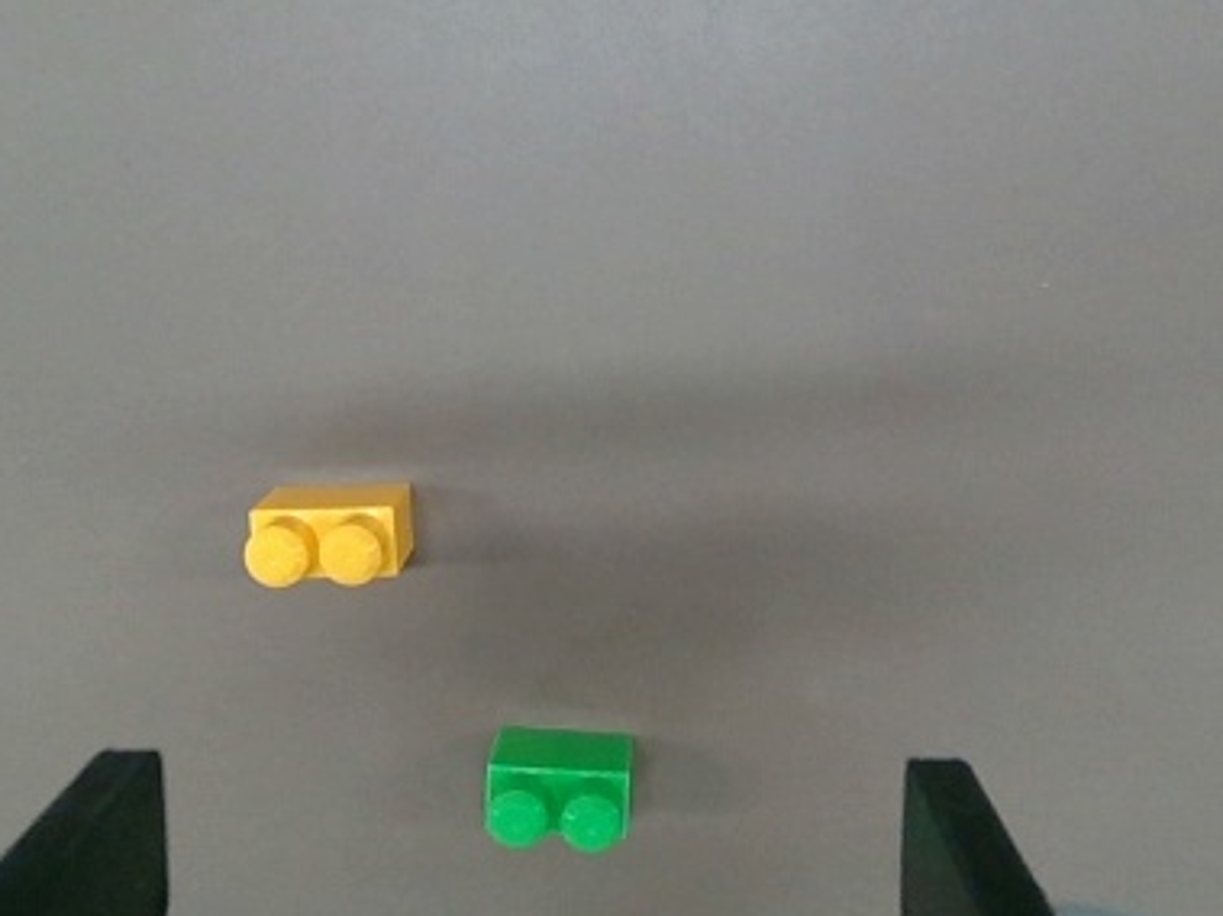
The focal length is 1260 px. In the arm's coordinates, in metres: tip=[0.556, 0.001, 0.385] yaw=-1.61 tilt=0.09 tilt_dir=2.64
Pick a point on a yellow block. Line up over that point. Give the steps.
Yellow block: pixel (346, 537)
Spot straight below the gripper: (631, 303)
Gap right in the picture ≈ -0.118 m
Gap up in the picture ≈ -0.088 m
Picture right, in the arm's axes = (cos(yaw), sin(yaw)) = (cos(-1.61), sin(-1.61)) = (-0.039, -0.999)
Picture up, in the arm's axes = (-sin(yaw), cos(yaw)) = (0.999, -0.039)
Move = gap right × picture right + gap up × picture up = -0.118 × (-0.039, -0.999) + (-0.088) × (0.999, -0.039) = (-0.083, 0.121) m
Target = tip + move = (0.556, 0.001) + (-0.083, 0.121) = (0.473, 0.122) m
Distance to move = √((-0.083)² + 0.121²) = 0.147 m
Lined up before moving (within 0.02 m)? 0.147 ≥ 0.02, so no
